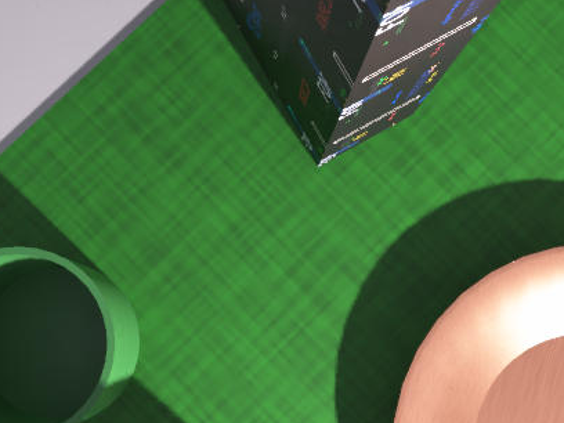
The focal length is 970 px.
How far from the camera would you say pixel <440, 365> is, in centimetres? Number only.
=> 45.0
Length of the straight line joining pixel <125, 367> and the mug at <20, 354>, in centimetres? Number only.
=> 6.7
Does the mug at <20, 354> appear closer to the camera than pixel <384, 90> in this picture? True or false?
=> false
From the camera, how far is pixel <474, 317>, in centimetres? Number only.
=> 45.3
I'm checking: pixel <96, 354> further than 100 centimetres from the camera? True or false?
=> false
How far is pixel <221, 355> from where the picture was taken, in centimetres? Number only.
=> 46.4
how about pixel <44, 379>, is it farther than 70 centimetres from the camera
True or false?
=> false
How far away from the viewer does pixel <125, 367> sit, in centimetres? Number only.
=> 42.0
